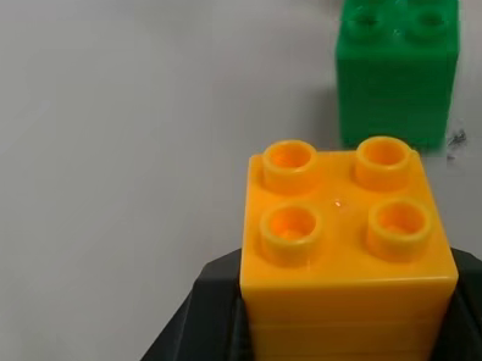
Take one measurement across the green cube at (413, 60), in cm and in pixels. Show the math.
Actual span ~ 2.8 cm
Edge pixels: (337, 60), (456, 60)
Span in the image = 456 - 337 = 119 px
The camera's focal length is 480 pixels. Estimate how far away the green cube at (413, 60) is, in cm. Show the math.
Distance from the camera = focal length * actual span / span in the image = 480 * 2.8 / 119 = 11.3 cm
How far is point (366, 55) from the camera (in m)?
0.12
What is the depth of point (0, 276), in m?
0.13
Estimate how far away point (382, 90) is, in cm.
12.3
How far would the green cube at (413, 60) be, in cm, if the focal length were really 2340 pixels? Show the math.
Distance from the camera = focal length * actual span / span in the image = 2340 * 2.8 / 119 = 55.1 cm
